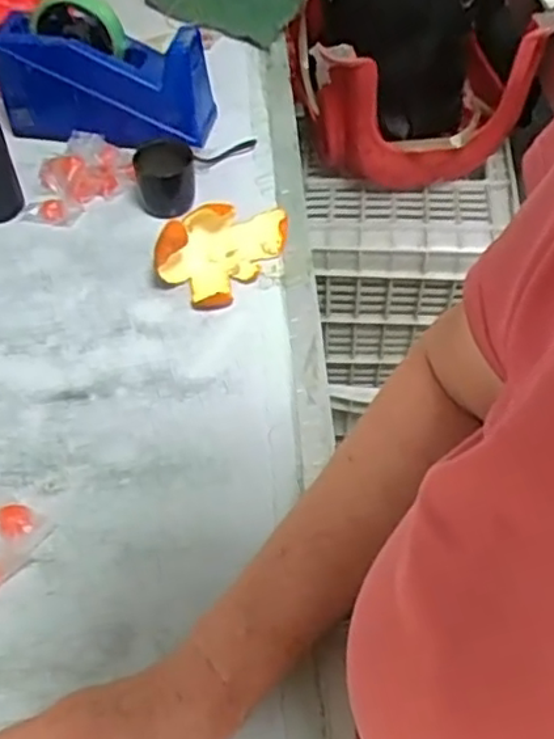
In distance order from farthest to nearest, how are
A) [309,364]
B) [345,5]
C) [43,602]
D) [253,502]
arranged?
1. [345,5]
2. [309,364]
3. [253,502]
4. [43,602]

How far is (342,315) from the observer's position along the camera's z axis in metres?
0.964

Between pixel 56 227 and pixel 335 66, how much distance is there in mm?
333

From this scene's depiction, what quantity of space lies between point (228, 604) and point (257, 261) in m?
0.333

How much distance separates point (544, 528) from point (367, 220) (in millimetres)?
748

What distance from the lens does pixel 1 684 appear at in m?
0.410

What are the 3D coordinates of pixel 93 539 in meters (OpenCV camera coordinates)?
(-0.121, 0.112, 0.473)

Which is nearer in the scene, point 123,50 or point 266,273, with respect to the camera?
point 266,273

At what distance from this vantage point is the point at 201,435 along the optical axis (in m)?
0.530

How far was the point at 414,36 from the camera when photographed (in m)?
0.832

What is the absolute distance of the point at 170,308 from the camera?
0.609 m

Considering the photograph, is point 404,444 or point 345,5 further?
point 345,5

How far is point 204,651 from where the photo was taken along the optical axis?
37.3 centimetres

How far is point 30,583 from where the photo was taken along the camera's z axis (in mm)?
451

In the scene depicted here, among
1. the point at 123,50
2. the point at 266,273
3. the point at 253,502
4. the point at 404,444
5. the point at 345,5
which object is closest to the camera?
the point at 404,444

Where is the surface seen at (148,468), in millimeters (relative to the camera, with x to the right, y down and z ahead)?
(-90, 70, 510)

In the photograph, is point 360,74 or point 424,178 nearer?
point 360,74

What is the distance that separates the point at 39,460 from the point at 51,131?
1.337 feet

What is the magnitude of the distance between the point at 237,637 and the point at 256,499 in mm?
134

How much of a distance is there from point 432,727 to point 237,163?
620mm

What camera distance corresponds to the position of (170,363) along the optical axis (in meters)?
0.569

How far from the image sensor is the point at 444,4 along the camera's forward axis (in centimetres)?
82.3

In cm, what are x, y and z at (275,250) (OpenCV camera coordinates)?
(-0.2, -10.3, 65.8)
